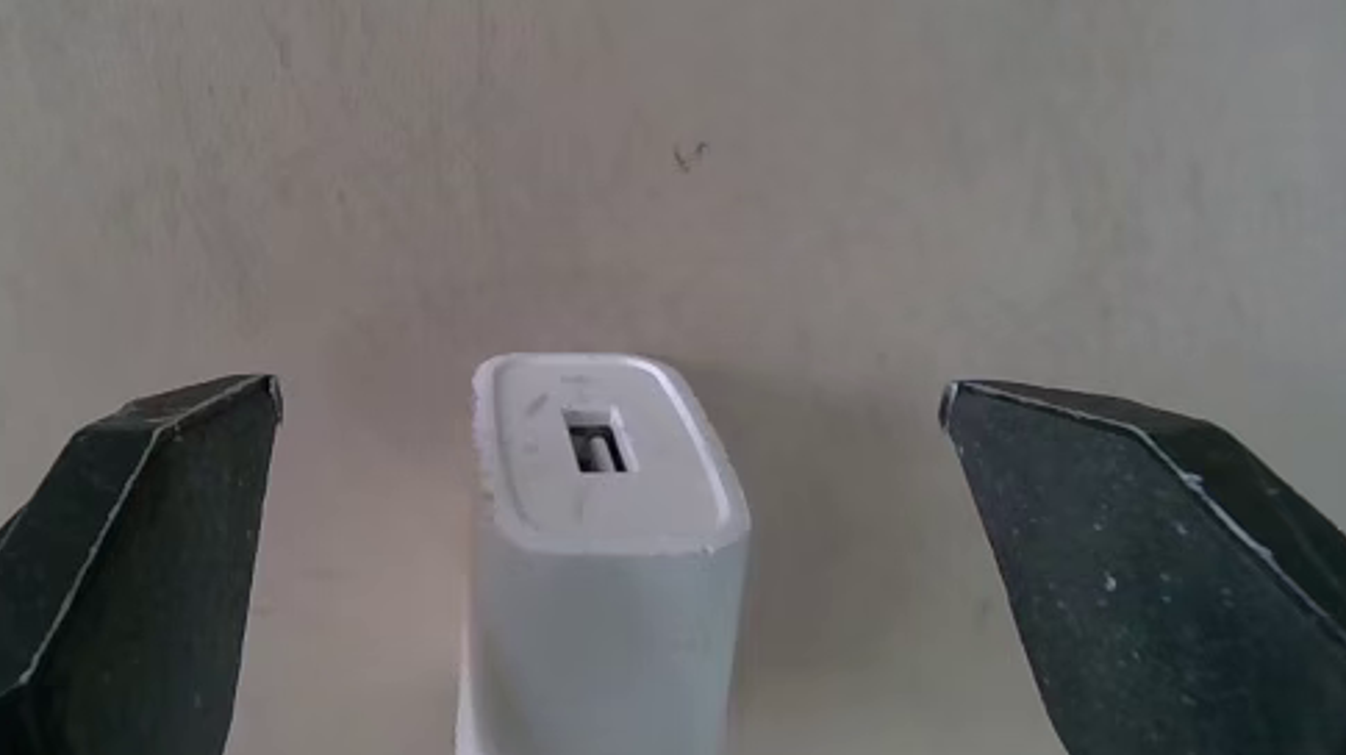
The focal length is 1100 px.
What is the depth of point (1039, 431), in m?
0.091
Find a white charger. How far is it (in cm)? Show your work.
Pixel: (609, 559)
Edges: (468, 640), (731, 653)
Span in pixels = sqrt((731 - 468)**2 + (653 - 640)**2) = 263 px
Actual span ~ 2.2 cm
Depth = focal length * actual span / span in pixels = 1100 * 2.2 / 263 = 9.2 cm
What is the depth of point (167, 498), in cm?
7.6
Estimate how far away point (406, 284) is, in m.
0.125
